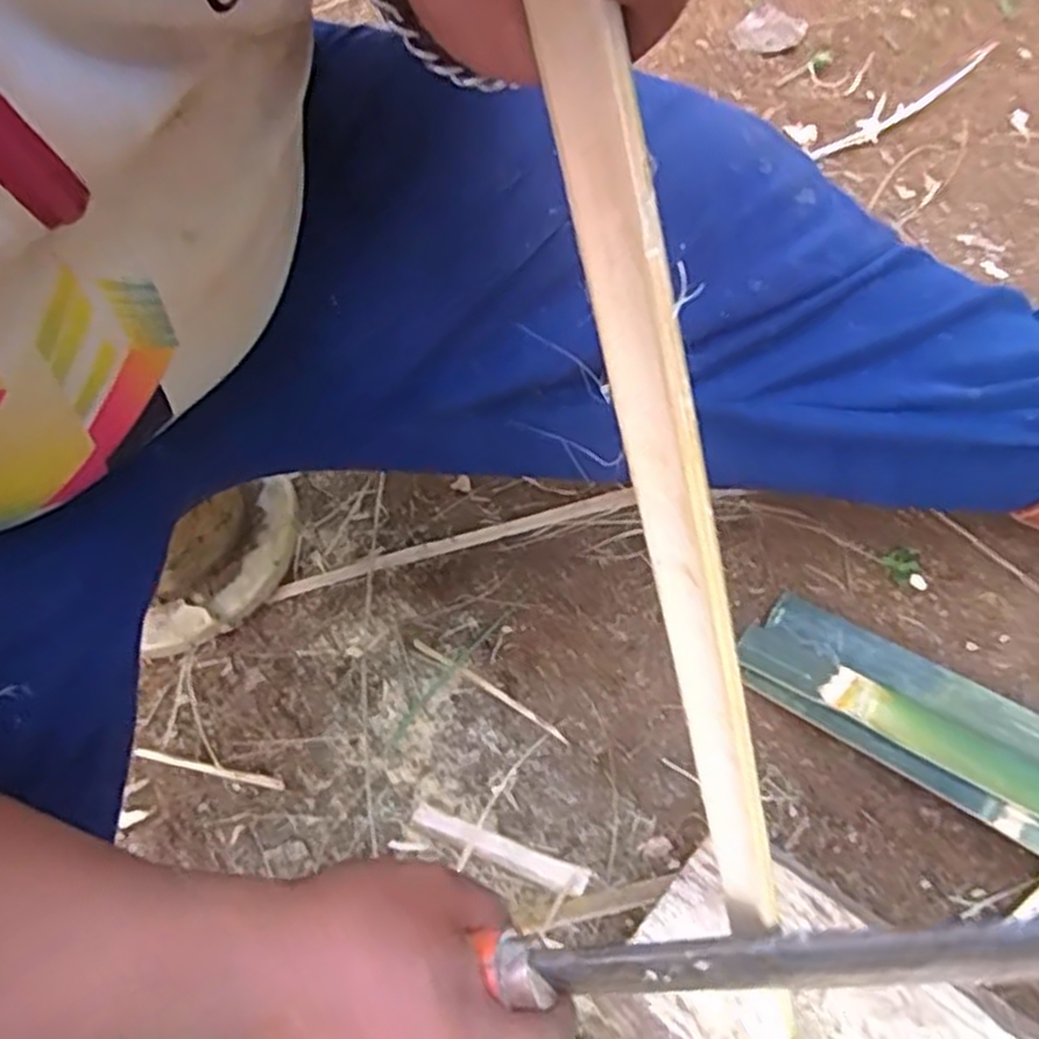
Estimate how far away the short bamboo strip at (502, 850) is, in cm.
53.3
